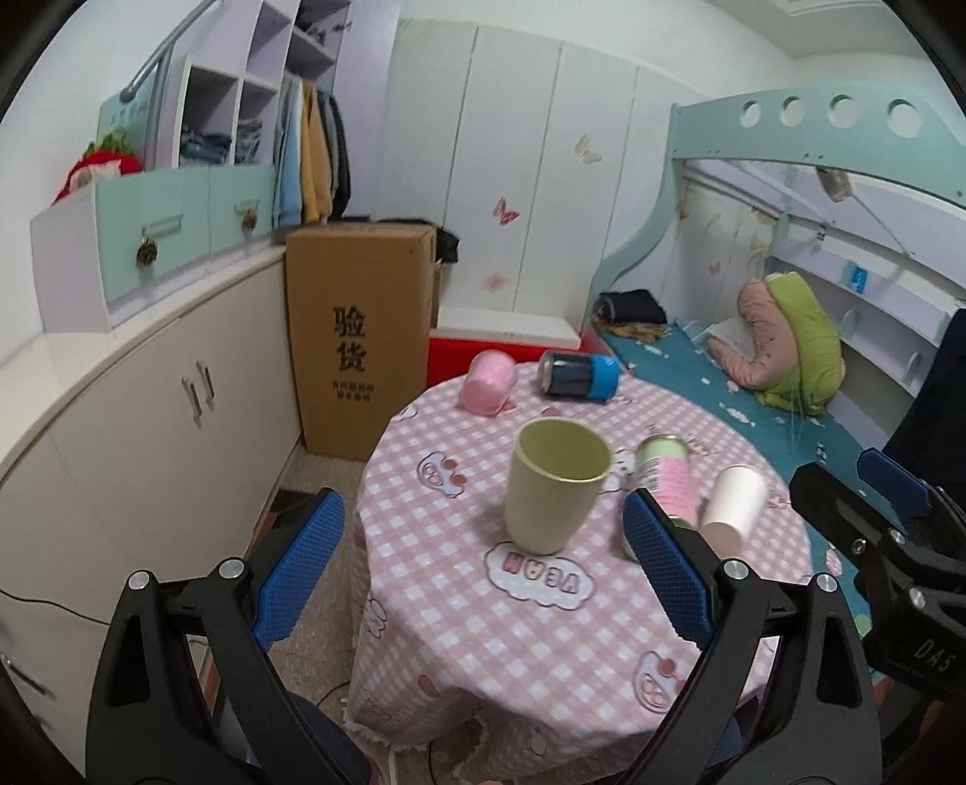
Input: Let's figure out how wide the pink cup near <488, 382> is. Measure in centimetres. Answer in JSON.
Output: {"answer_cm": 6.0}
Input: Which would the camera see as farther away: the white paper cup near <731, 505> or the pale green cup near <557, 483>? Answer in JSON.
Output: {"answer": "white paper cup"}
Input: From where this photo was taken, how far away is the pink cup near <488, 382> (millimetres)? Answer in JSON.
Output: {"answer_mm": 455}
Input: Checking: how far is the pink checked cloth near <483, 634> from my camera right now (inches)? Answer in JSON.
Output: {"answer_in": 9.0}
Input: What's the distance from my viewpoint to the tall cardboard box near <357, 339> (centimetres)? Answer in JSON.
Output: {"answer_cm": 109.7}
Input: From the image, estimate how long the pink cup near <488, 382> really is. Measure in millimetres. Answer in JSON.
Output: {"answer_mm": 93}
